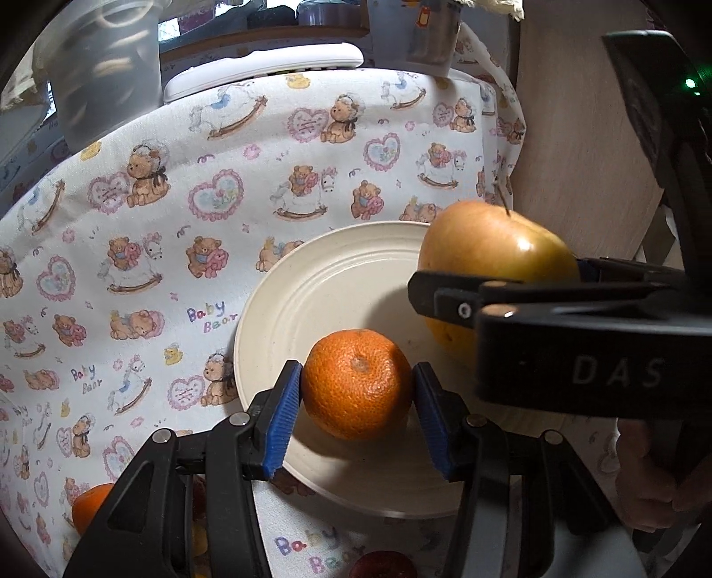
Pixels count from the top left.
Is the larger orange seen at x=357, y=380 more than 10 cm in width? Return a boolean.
False
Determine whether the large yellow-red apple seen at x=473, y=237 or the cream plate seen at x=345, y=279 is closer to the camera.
large yellow-red apple
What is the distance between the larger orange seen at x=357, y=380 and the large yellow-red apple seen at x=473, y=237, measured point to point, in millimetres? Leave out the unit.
72
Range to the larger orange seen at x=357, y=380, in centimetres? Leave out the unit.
10.0
